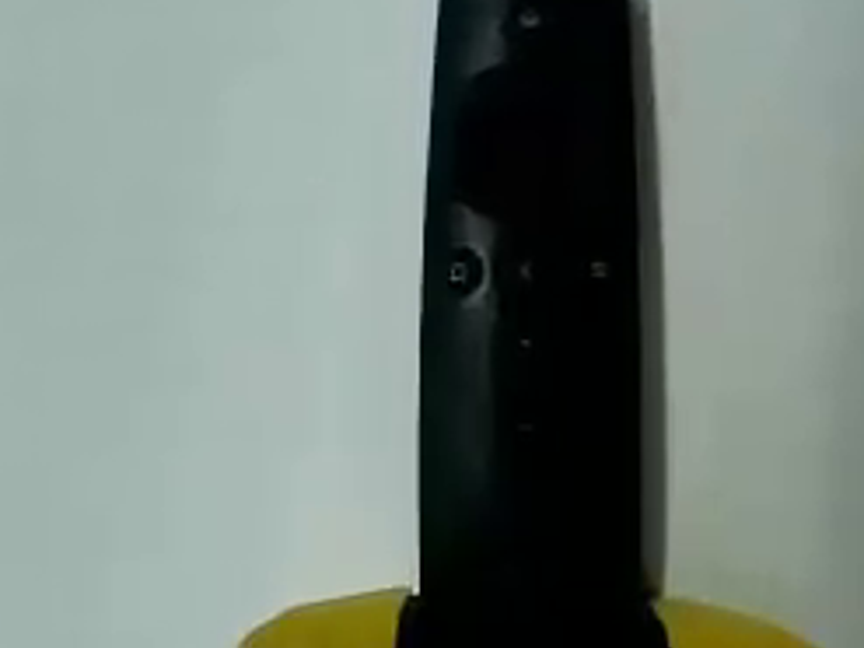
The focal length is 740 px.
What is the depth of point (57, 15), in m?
0.178
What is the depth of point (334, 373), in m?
0.141
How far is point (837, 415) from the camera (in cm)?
12.4
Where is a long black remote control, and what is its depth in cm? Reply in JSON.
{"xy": [529, 331], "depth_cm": 11.6}
